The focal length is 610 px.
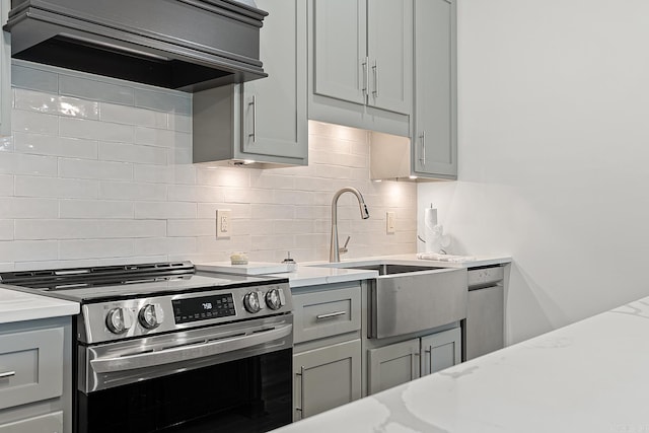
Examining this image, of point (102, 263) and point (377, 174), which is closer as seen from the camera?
point (102, 263)

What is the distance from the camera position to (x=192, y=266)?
103 inches

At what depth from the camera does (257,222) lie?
2973 mm

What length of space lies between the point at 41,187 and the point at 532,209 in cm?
254

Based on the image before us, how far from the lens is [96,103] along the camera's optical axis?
2.39 m

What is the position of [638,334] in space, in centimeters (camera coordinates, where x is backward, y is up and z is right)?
(-120, -23, 61)

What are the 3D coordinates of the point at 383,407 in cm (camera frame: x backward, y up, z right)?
(-71, -22, 7)

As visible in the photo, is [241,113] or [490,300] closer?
[241,113]

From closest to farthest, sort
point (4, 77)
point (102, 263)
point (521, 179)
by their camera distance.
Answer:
point (4, 77)
point (102, 263)
point (521, 179)

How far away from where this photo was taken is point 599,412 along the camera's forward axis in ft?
2.33

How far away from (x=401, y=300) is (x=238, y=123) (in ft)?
3.38

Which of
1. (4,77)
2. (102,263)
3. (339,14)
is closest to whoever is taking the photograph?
(4,77)

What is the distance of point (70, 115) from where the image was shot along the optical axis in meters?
2.31

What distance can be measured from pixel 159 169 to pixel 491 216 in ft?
6.57

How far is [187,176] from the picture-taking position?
2.69 m

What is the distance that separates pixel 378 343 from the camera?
270 cm

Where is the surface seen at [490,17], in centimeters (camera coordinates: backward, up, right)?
(-368, 119, 99)

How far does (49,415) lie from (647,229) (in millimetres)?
2830

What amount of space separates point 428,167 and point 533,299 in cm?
96

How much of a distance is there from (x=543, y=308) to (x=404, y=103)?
1387 mm

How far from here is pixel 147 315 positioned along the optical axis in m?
1.77

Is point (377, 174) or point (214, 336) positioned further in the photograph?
point (377, 174)

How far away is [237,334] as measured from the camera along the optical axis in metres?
2.02
